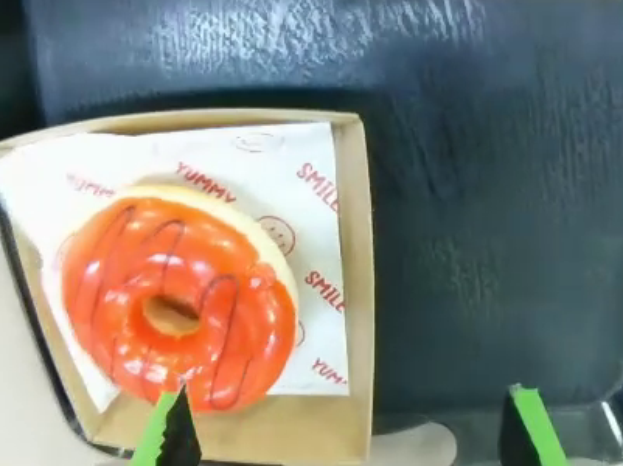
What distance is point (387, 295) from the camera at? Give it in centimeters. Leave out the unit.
22.2
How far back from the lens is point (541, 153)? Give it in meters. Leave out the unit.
0.192
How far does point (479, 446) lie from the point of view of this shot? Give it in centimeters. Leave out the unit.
23.9
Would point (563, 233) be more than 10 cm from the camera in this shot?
yes
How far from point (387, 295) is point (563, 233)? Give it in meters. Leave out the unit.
0.074
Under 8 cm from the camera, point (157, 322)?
no
